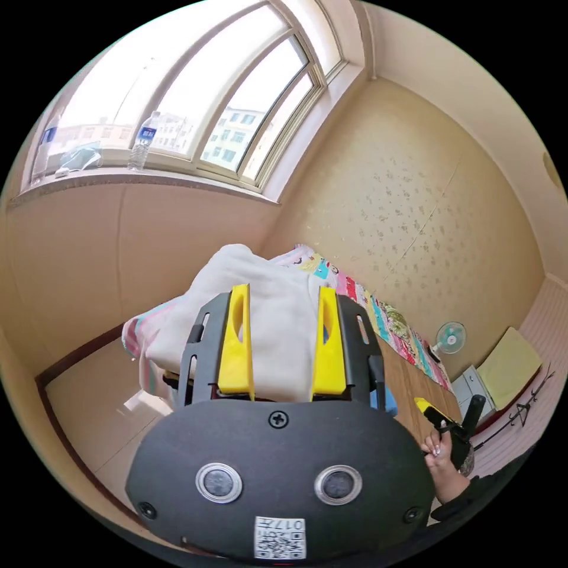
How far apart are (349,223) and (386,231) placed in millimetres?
398

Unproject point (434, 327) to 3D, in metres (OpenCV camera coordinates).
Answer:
(1.866, 0.491, 1.583)

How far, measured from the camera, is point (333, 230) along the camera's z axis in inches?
65.97

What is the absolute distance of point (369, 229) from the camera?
154.7cm

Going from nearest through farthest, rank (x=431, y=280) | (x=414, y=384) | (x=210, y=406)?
(x=210, y=406) < (x=414, y=384) < (x=431, y=280)

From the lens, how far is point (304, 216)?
172.4cm

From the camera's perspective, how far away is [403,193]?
1.289 meters

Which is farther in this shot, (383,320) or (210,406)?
(383,320)

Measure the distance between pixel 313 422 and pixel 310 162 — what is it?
6.629 feet

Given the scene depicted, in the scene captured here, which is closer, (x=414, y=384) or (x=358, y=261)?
(x=414, y=384)

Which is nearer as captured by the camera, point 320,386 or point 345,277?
point 320,386

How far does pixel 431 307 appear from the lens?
1.544 metres

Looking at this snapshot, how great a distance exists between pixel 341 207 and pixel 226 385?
1842 mm

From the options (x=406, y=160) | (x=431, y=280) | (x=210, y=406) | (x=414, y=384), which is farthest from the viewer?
(x=431, y=280)

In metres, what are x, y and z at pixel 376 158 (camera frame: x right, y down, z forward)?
(0.911, -1.327, 1.253)

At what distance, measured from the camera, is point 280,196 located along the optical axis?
1503 mm

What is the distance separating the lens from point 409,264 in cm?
150.7

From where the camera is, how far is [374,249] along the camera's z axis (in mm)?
1598

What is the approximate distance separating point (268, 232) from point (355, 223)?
3.123 ft

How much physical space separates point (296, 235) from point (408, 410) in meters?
1.833

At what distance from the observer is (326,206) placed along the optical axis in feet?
5.288

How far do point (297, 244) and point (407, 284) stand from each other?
52.72 inches

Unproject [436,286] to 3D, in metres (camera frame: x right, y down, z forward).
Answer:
(1.705, -0.029, 1.450)
